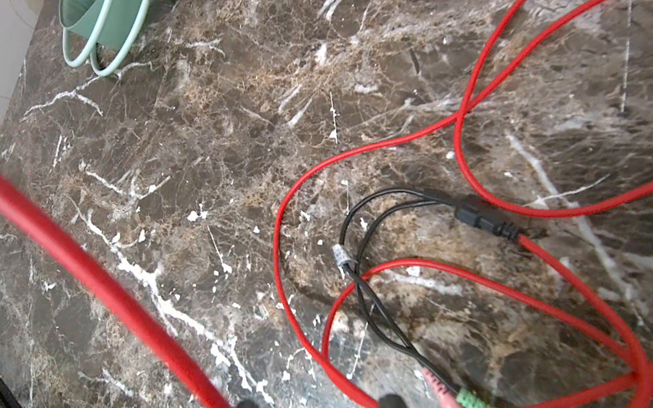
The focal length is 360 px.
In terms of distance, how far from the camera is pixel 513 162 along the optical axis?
17.3cm

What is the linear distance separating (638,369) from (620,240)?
4.5cm

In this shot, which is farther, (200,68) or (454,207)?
(200,68)

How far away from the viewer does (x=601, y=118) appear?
15.9cm

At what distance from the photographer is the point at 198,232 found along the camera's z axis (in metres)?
0.273

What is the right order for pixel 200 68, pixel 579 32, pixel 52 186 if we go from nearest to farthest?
pixel 579 32 → pixel 200 68 → pixel 52 186

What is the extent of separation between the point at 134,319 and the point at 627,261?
172 millimetres

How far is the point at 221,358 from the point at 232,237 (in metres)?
0.075

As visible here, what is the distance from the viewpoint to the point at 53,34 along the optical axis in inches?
20.51

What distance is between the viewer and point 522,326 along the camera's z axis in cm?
15.7

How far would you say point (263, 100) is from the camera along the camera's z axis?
0.268 m

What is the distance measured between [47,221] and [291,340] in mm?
171

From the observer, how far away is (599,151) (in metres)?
0.157

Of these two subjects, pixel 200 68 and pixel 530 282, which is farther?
pixel 200 68

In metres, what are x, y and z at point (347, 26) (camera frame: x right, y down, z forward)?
(0.014, -0.110, 0.242)

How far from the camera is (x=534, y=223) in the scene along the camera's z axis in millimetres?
163

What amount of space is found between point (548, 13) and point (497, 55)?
2.7 centimetres

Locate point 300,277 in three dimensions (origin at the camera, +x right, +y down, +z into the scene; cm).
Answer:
(-1.6, 4.2, 21.8)

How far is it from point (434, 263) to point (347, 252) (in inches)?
1.91

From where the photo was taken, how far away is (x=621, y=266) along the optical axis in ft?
0.476

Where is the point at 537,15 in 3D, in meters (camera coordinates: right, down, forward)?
(0.103, -0.086, 0.182)

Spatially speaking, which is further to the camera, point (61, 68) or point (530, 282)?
point (61, 68)

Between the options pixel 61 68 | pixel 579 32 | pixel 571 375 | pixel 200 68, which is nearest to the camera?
pixel 571 375
